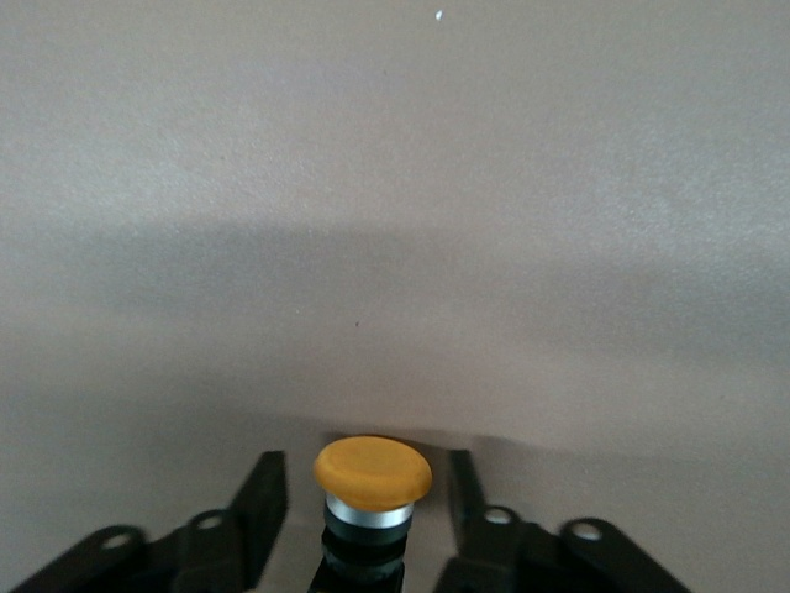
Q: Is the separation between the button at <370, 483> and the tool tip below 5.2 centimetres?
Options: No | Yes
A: Yes
